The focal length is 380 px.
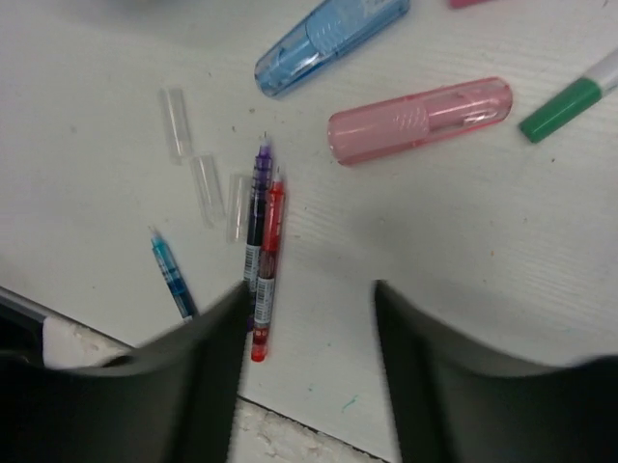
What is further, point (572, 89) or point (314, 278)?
point (314, 278)

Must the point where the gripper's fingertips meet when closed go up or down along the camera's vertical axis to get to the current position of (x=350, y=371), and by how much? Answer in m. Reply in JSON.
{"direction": "down", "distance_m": 0.064}

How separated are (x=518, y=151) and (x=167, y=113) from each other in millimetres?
196

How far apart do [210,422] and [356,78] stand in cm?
16.8

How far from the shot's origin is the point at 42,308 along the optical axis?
30.7 cm

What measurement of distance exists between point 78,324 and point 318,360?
19.8cm

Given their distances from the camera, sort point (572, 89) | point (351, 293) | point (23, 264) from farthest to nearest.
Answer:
point (23, 264) > point (351, 293) > point (572, 89)

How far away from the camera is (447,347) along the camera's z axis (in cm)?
8.2

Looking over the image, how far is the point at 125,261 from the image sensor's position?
0.267m

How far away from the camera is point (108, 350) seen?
0.287 metres

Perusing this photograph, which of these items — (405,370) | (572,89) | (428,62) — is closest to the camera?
(405,370)

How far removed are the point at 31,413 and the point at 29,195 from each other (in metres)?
0.308

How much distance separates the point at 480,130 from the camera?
181 mm

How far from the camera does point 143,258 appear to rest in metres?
0.261

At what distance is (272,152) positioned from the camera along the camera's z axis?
216 mm

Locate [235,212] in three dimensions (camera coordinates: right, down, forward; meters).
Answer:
(-0.049, -0.015, 0.231)

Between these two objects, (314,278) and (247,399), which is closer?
(314,278)

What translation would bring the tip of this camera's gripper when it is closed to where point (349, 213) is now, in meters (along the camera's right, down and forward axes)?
(0.019, -0.031, 0.061)

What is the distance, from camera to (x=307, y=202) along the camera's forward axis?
0.216m

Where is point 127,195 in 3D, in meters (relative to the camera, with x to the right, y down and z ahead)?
(-0.126, -0.028, 0.253)

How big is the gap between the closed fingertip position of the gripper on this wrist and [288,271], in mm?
82

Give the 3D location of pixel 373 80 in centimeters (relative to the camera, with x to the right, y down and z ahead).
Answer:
(2.9, -7.9, 19.1)

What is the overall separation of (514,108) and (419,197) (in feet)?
0.194

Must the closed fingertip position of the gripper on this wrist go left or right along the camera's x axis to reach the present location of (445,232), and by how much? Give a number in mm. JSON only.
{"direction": "right", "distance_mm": 68}

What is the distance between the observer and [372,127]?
0.600 feet

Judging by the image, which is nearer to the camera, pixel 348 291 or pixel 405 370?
pixel 405 370
